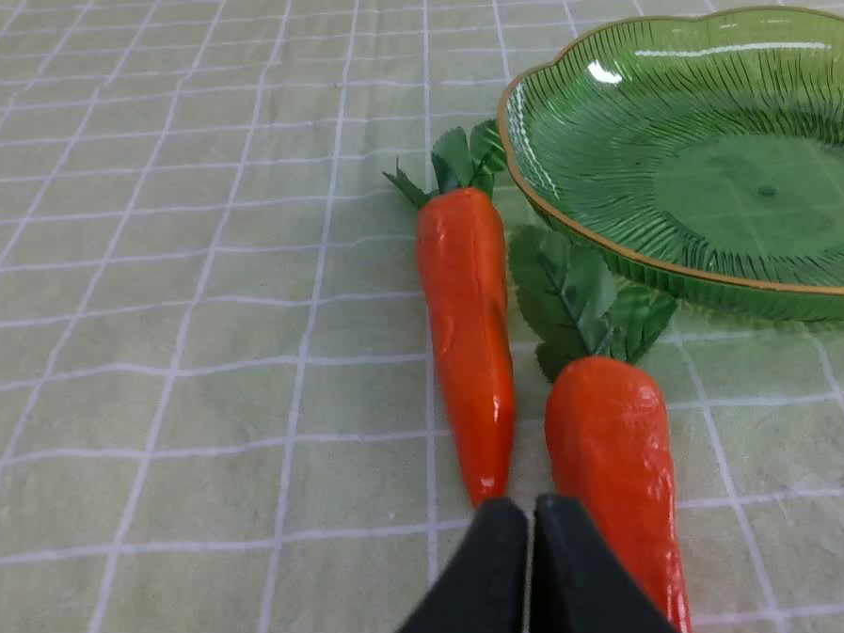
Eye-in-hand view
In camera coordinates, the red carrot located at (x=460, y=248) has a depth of 12 inches.
